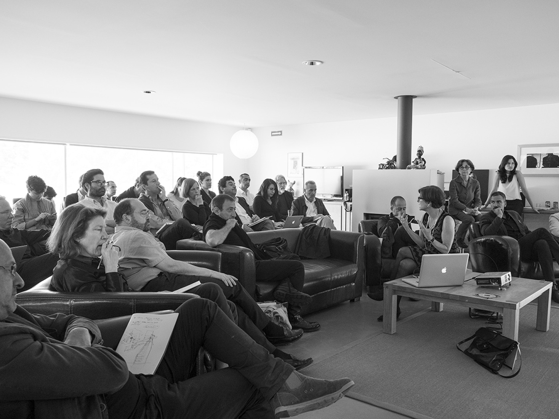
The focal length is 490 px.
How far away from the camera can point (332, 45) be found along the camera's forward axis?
476 centimetres

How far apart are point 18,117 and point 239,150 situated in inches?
150

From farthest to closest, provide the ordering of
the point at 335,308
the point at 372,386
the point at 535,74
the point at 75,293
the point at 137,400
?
the point at 535,74, the point at 335,308, the point at 372,386, the point at 75,293, the point at 137,400

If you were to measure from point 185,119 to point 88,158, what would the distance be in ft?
7.77

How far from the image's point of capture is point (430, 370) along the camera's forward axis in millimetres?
3178

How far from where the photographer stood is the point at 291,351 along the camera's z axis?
3.53m

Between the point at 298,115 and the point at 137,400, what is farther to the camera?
the point at 298,115

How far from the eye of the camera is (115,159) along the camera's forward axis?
9915mm

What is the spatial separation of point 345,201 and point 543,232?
5.15 meters

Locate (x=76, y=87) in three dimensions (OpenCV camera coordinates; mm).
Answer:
(-2915, -1756, 7069)

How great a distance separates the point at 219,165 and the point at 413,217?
5.74 metres

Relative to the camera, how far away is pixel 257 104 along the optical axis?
8554 millimetres

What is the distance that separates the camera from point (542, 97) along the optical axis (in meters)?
7.56

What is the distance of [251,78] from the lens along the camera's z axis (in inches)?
247

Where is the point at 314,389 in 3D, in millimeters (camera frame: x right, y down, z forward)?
(155, 793, 2160)

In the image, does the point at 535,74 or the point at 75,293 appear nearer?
the point at 75,293

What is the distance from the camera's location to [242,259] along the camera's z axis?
376cm

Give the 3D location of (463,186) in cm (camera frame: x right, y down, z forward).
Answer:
(275, -34, 724)

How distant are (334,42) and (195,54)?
1.49 meters

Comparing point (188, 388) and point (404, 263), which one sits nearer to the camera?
point (188, 388)

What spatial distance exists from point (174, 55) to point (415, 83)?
324 centimetres

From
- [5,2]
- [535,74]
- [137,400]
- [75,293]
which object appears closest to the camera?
[137,400]

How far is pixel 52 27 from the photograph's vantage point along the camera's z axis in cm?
429
